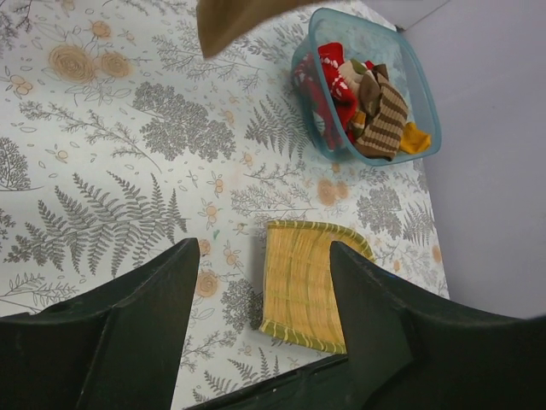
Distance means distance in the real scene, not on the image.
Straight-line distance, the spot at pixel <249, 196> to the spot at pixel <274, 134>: 4 inches.
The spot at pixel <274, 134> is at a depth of 19 inches.
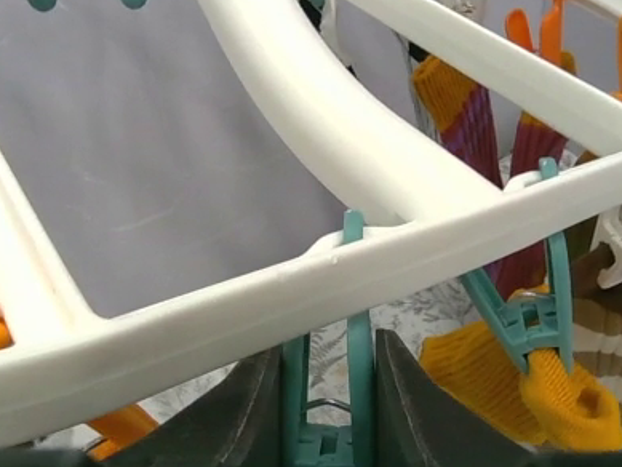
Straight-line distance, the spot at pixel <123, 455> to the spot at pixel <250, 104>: 21 inches.
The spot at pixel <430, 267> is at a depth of 5 inches.
